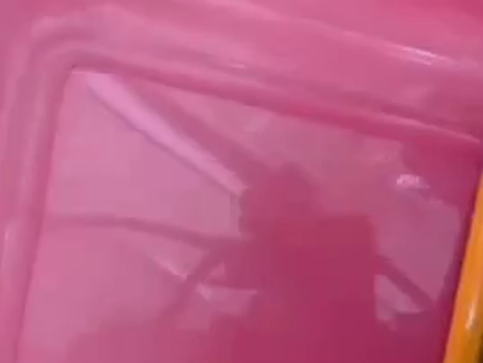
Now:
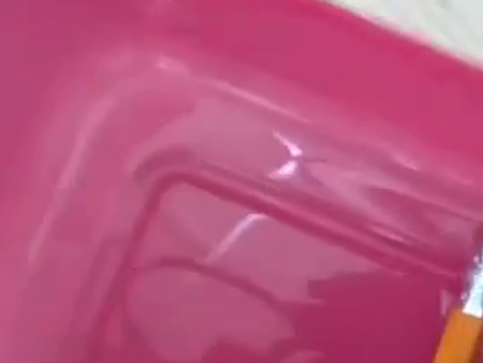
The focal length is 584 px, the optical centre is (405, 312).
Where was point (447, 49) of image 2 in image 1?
out of view
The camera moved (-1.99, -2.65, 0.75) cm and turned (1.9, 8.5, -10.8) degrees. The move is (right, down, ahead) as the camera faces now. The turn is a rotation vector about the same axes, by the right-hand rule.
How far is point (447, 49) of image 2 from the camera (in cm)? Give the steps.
Match in image 1: out of view, so can't triangulate
Depth ≈ 12.4 cm
